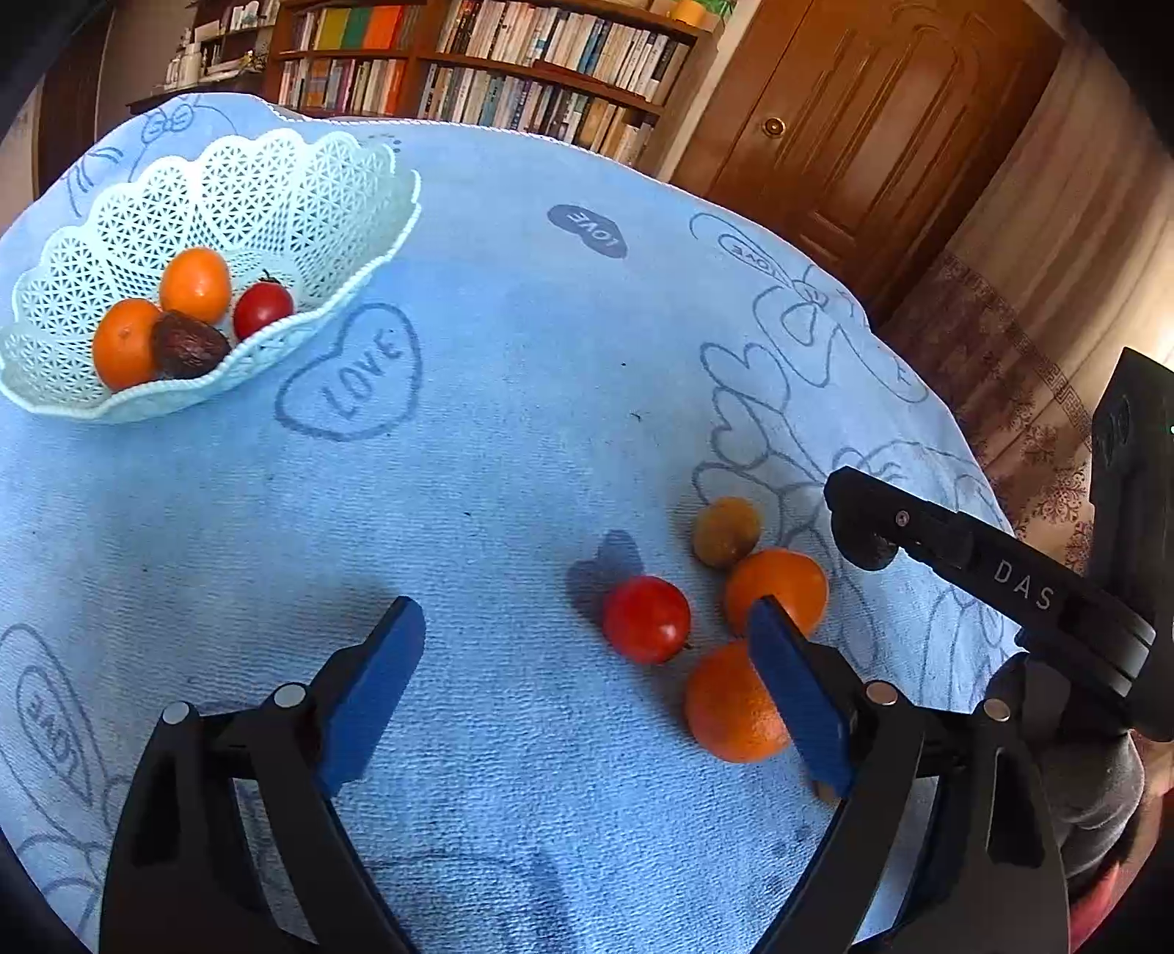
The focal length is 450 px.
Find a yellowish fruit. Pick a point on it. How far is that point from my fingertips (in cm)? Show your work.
Where the fingertips would meet: at (581, 599), depth ≈ 13.1 cm
Yellowish fruit: at (727, 530), depth ≈ 16.0 cm
Forward = object depth - fingertip depth = 16.0 - 13.1 = 2.9 cm
Right of the fingertips ≈ 5.3 cm
Down from the fingertips ≈ -1.7 cm
Total distance = √(forward² + right² + down²) = √(2.9² + 5.3² + (-1.7)²) = 6.3 cm
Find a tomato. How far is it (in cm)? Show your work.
Location: (646, 618)
Opposite edges: (601, 616), (692, 624)
Apparent size = √((692 - 601)² + (624 - 616)²) = 91 px
Real size ≈ 2.8 cm
Distance from the camera = focal length × real size / apparent size = 450 × 2.8 / 91 = 13.8 cm
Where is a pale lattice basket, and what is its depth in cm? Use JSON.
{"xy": [330, 190], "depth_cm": 18.2}
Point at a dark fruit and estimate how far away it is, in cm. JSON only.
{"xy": [866, 551], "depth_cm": 15.4}
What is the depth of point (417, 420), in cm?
16.2
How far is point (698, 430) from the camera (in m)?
0.215
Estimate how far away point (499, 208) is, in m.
0.285
